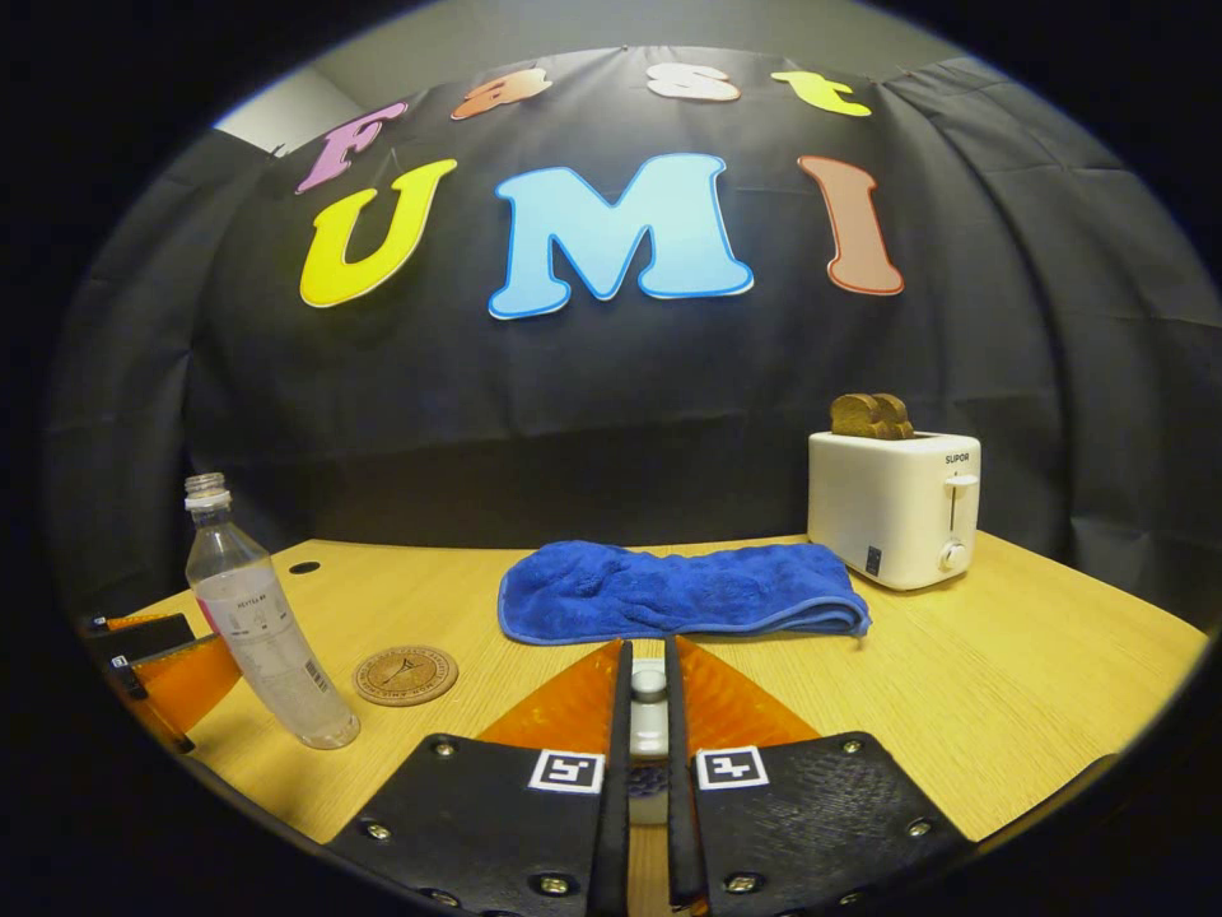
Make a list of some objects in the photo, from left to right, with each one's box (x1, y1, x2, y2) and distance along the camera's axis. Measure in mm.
1. round wooden coaster: [354, 646, 458, 707]; 219 mm
2. blue letter M: [489, 154, 754, 320]; 503 mm
3. blue towel: [499, 541, 871, 644]; 342 mm
4. brown letter I: [798, 155, 904, 295]; 521 mm
5. white toaster: [807, 432, 980, 590]; 306 mm

